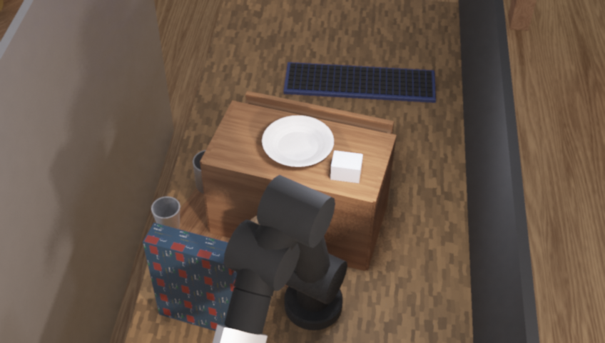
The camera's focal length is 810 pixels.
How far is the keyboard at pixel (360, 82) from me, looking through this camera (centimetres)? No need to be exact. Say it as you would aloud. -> Two hundred thirty-three centimetres
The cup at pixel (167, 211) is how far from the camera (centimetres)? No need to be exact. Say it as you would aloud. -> One hundred ninety-seven centimetres
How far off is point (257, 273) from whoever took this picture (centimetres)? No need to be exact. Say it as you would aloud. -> One hundred forty-nine centimetres
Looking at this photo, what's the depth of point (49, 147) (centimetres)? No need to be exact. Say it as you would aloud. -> One hundred ninety-three centimetres
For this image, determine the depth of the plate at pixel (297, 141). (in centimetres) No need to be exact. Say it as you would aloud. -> One hundred eighty-three centimetres
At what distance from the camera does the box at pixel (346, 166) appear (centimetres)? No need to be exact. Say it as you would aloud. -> One hundred seventy-three centimetres
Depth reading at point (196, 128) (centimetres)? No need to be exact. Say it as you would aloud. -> Two hundred twenty-two centimetres
